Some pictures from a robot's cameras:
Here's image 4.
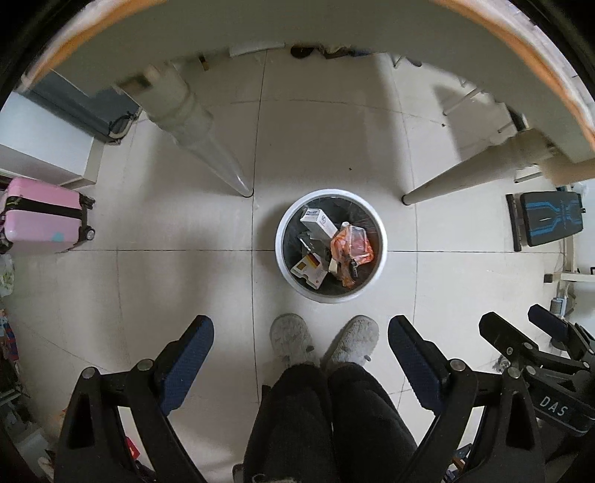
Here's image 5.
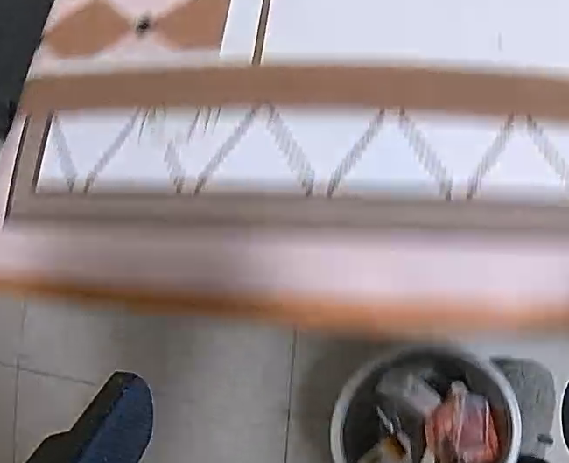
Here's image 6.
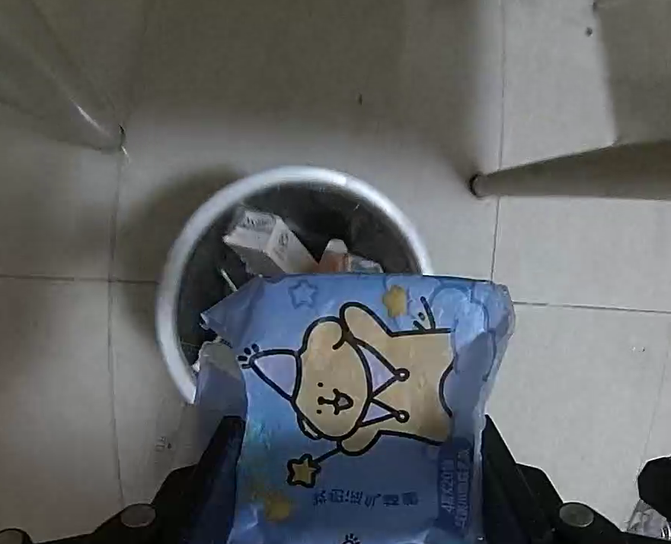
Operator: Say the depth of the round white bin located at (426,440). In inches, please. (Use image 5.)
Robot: 26.2 inches or so.
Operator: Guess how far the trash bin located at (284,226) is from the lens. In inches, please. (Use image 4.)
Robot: Close to 18.9 inches.
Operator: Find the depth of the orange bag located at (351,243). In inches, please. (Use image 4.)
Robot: Its depth is about 20.1 inches.
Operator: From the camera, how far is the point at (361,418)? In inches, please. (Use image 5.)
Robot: 27.6 inches or so.
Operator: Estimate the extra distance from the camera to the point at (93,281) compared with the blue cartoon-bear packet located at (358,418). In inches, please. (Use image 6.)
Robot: The point at (93,281) is farther by 19.1 inches.
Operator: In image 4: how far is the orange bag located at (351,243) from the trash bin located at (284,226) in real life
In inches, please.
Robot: Approximately 6.3 inches.
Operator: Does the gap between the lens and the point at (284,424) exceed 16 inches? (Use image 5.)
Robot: yes
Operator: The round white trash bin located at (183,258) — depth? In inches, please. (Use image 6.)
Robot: I'd say 14.7 inches.
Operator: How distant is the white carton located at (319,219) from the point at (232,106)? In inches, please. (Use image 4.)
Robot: Around 25.2 inches.
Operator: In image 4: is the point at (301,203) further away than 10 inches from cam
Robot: yes
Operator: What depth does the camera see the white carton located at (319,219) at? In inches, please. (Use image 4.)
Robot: The depth is 19.2 inches.
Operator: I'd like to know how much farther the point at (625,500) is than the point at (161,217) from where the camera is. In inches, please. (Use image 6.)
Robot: The point at (625,500) sits 13.7 inches further back.
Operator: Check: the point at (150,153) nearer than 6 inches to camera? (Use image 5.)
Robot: no
